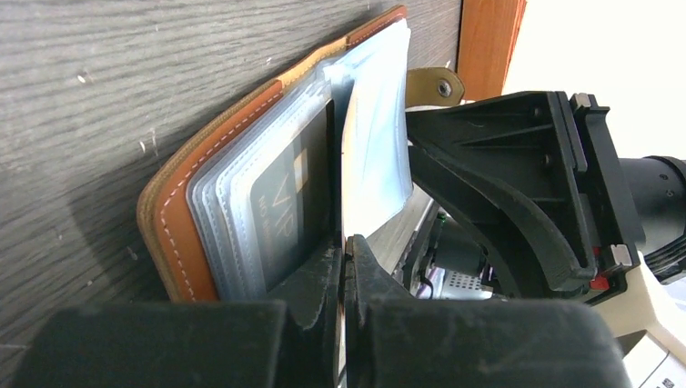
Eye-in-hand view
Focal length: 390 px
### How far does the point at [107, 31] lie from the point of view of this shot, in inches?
about 2.6 inches

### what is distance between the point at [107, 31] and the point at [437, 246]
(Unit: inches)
about 16.2 inches

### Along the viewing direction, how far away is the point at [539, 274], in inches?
about 8.3 inches

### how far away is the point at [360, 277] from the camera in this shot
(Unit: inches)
about 3.7 inches

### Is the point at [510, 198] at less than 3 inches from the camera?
nope

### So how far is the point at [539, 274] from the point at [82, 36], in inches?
about 8.7 inches

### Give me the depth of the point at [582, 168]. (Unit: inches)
about 6.9 inches

